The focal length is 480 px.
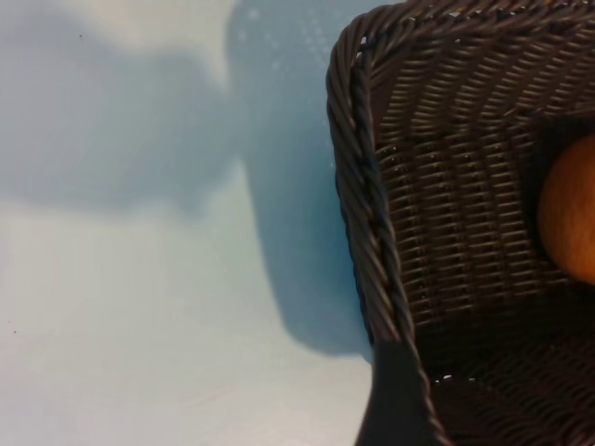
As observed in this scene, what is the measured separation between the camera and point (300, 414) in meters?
0.213

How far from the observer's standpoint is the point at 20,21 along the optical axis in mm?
201

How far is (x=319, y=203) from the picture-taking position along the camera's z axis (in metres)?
0.224

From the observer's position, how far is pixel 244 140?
0.715 feet

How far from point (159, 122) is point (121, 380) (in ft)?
0.357

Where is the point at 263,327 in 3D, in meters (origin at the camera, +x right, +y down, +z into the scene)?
(-0.018, 0.052, 0.212)

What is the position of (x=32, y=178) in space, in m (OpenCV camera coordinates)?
(-0.110, -0.013, 0.196)

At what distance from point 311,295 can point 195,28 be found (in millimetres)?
131

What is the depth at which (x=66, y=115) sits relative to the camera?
0.201 meters

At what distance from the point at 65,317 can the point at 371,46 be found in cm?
15.6

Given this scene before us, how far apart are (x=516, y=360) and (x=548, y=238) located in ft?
0.191

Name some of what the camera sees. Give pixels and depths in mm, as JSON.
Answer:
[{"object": "basket", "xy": [358, 205], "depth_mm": 154}, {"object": "orange", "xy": [569, 212], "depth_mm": 212}]

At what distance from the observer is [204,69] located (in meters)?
0.217

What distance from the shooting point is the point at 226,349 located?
0.208 meters

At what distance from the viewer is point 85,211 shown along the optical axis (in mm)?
200
